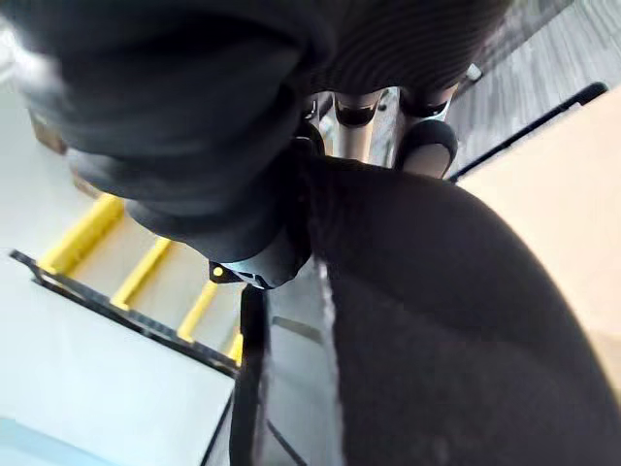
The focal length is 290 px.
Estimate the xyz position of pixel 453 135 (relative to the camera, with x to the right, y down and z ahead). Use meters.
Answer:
(0.062, -0.045, 0.122)

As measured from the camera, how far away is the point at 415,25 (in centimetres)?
6.4

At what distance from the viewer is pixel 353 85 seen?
3.13 inches

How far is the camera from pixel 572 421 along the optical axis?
0.209 ft

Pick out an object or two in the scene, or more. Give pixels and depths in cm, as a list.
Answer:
- housing [455, 320]: 7.0 cm

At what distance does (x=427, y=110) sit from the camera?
108 mm

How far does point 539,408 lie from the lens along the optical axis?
0.209ft

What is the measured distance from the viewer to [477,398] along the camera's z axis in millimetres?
63

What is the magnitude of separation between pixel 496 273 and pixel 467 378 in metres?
0.029

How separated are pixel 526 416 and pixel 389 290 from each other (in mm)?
38

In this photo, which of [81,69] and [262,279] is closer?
[81,69]

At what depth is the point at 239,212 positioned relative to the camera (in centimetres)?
6.8

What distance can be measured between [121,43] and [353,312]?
0.210 feet

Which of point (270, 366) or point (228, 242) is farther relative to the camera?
point (270, 366)

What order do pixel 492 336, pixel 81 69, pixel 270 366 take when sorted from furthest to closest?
pixel 270 366
pixel 492 336
pixel 81 69

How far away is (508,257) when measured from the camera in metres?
0.079

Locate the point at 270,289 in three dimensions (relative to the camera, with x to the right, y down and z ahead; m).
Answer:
(-0.013, 0.018, 0.117)

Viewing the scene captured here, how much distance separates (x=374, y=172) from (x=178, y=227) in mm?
57
